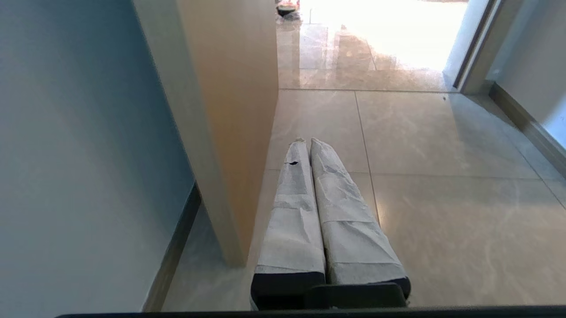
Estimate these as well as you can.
Prompt: Based on this photo, what's the distance between the point at (x=496, y=108) and the point at (x=219, y=37)?
1) 295 centimetres
2) 68 centimetres
3) 142 centimetres
Response: 3

Prompt: What's the distance from my viewpoint to the point at (x=533, y=63)?
1) 191 centimetres
2) 120 centimetres
Response: 2

Prompt: Does the point at (x=419, y=297) lie beyond 100 centimetres of the camera?
1) Yes
2) No
Response: 2

Prompt: Does the point at (x=219, y=37) or the point at (x=499, y=138) sit farther from the camera?
1) the point at (x=219, y=37)
2) the point at (x=499, y=138)
Response: 2

Prompt: Relative to the point at (x=278, y=108), how far back does the point at (x=358, y=64) sit?
1) 16 centimetres
2) 72 centimetres
3) 152 centimetres
4) 34 centimetres
Response: 4

Prompt: Is distance camera to the point at (x=496, y=108) smaller than 330 centimetres?
1) No
2) Yes
Response: 2

